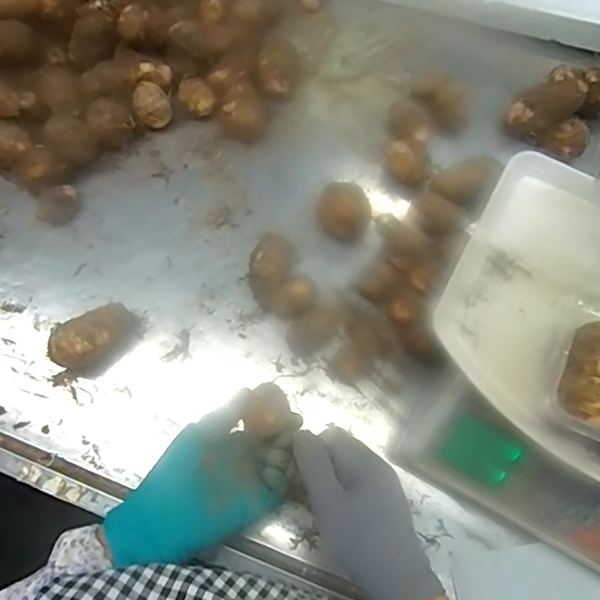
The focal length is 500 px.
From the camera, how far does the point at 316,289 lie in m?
0.527

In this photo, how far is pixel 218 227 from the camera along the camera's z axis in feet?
1.877

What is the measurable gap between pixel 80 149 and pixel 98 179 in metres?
0.038

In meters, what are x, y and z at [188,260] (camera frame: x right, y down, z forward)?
(-0.125, -0.045, 0.559)

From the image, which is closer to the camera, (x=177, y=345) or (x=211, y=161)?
(x=177, y=345)

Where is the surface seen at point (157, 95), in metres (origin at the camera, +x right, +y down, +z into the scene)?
(-0.168, -0.241, 0.592)

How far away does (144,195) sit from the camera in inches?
23.19

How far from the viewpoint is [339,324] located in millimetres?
522

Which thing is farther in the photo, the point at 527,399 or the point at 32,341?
the point at 32,341

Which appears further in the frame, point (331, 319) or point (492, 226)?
point (331, 319)

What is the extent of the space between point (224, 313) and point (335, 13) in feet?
1.459

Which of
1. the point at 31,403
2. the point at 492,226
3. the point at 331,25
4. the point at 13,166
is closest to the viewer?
the point at 492,226

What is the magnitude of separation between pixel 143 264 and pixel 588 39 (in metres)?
0.619

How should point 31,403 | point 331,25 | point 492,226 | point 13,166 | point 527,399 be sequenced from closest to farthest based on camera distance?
point 527,399
point 492,226
point 31,403
point 13,166
point 331,25

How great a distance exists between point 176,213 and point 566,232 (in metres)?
0.404

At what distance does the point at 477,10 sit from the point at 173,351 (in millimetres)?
580

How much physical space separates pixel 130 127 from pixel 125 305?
0.220 m

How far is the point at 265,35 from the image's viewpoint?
641 mm

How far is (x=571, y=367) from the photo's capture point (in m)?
0.372

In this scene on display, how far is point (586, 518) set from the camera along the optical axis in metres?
0.432

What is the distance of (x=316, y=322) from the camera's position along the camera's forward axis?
0.519 metres

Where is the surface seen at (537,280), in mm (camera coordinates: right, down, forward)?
(199, -17, 420)

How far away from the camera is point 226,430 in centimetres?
39.0
